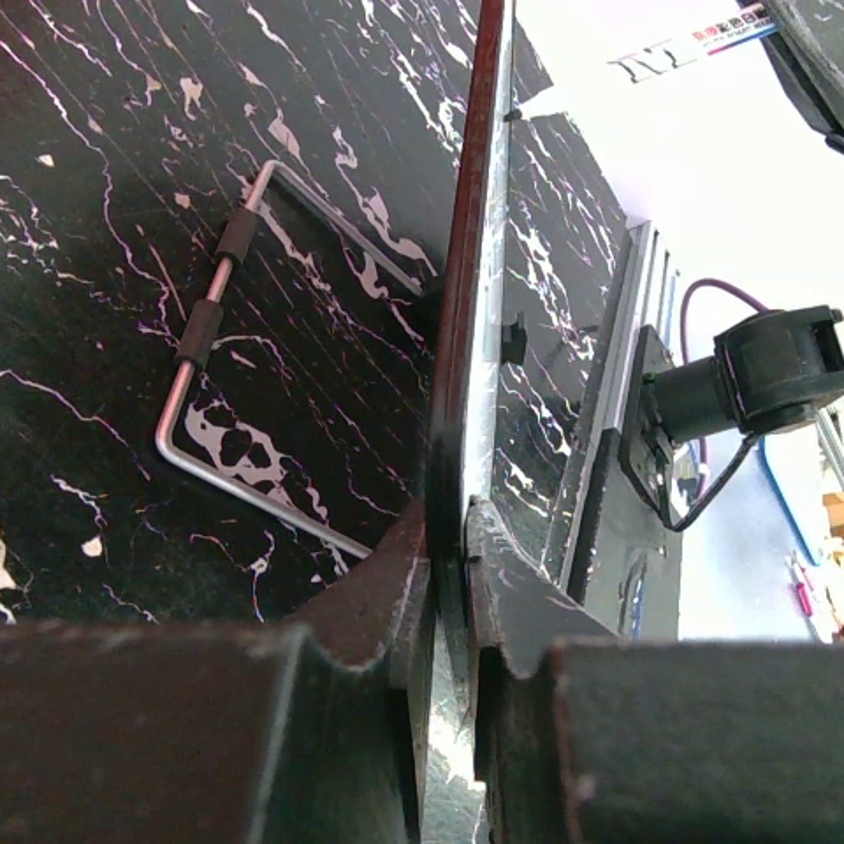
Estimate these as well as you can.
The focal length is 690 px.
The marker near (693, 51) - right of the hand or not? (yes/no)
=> yes
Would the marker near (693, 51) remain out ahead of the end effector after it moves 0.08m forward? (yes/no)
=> yes
